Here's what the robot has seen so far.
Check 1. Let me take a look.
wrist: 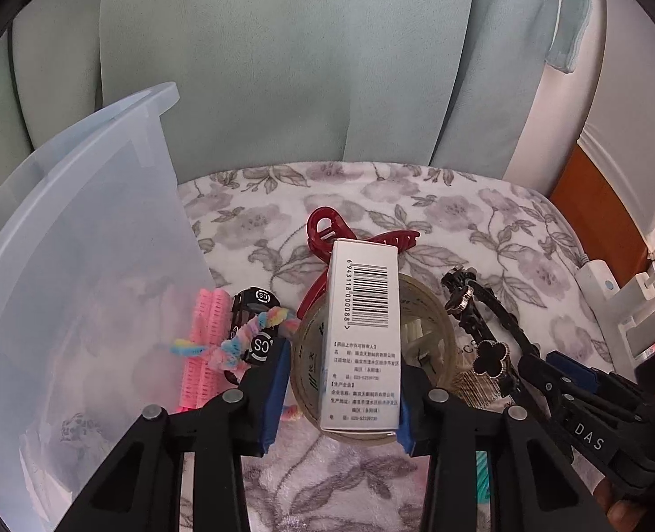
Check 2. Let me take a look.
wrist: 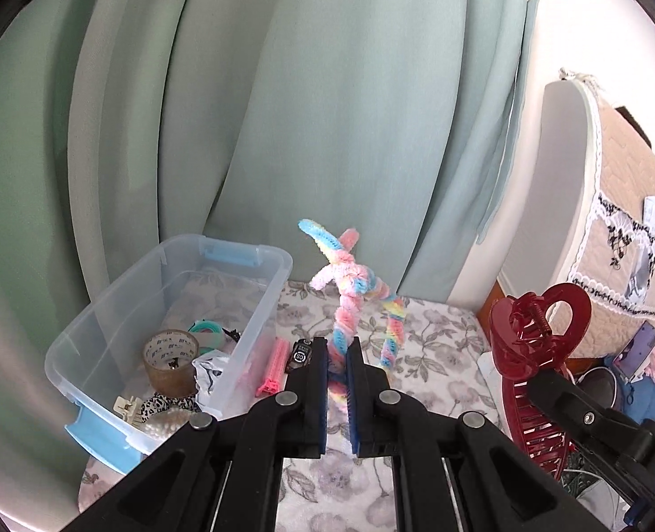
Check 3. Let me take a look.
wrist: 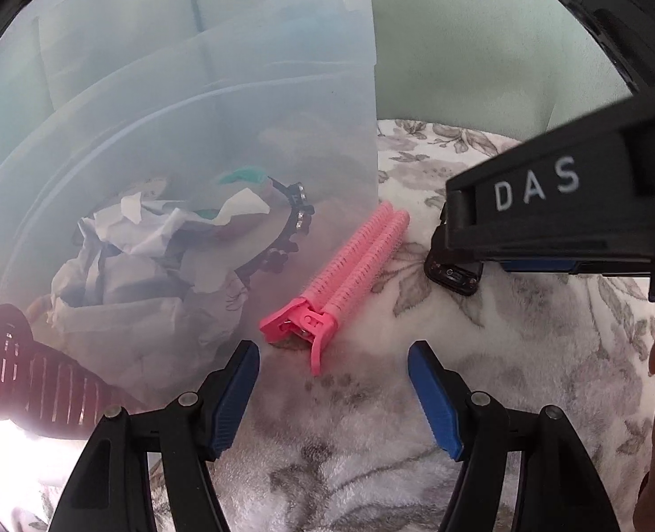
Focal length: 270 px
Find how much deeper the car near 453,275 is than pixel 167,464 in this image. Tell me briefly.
It's 8.3 cm farther away.
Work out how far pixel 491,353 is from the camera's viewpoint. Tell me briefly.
Approximately 10.6 cm.
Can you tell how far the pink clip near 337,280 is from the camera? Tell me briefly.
The depth is 12.1 cm.
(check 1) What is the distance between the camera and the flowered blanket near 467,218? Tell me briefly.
Depth: 27.2 cm.
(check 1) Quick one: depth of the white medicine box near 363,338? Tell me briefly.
About 9.4 cm from the camera.
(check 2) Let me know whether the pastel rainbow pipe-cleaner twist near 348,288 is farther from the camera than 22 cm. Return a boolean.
False
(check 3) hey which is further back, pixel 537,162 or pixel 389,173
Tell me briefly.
I'd go with pixel 389,173.
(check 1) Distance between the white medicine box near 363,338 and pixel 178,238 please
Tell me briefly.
Just about 12.9 cm.
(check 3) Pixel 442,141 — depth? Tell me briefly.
24.9 cm.
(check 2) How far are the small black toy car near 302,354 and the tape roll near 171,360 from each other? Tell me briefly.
My estimate is 21.2 cm.
